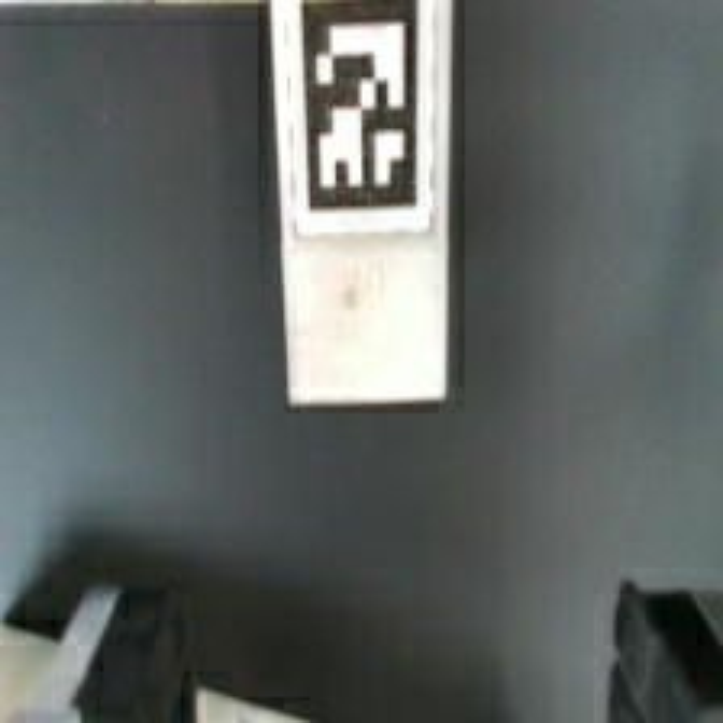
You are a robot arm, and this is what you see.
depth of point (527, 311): 126 mm
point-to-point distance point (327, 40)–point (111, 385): 80 mm
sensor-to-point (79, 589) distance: 141 mm
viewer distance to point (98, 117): 117 mm
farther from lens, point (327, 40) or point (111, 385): point (111, 385)
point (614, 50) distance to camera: 114 mm
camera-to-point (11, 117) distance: 117 mm
